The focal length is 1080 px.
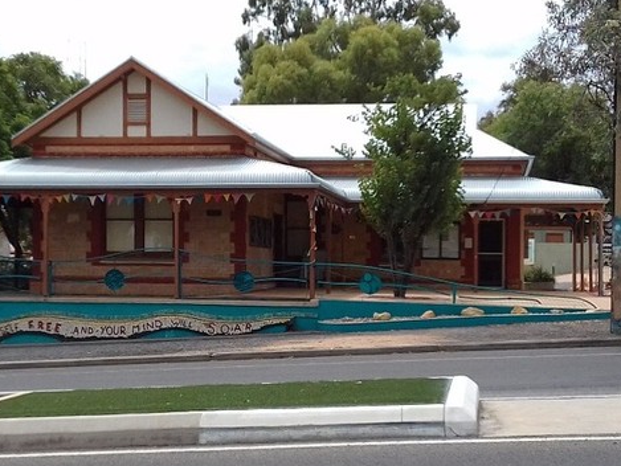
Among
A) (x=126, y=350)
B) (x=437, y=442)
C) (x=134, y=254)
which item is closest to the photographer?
(x=437, y=442)

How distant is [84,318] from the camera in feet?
78.2

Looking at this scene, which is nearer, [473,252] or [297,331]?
[297,331]

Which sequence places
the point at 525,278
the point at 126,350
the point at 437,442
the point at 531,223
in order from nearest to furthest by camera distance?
the point at 437,442
the point at 126,350
the point at 525,278
the point at 531,223

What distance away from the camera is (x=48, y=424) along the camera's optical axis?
9.95 m

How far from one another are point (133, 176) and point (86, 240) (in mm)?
3168

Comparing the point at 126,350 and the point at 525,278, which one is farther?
the point at 525,278

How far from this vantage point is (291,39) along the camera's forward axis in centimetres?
6142

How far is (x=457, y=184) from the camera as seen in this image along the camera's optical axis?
959 inches

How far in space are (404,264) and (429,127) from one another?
3221mm

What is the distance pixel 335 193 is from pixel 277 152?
3443mm

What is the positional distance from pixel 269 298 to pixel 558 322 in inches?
246

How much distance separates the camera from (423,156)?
23934 millimetres

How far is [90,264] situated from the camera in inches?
1022

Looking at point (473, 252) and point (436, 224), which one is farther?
point (473, 252)

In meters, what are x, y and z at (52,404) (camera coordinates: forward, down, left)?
(11.32, 1.81, 2.72)

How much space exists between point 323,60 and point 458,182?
29862 mm

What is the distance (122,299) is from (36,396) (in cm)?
1152

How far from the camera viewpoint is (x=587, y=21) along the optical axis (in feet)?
60.8

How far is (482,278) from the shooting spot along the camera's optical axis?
95.9 ft

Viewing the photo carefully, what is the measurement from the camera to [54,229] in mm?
26589

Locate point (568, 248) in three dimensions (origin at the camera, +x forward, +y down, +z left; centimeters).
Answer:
(4628, 66, -1097)

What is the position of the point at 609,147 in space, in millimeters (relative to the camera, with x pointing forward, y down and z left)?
(20118, -1568, -5508)
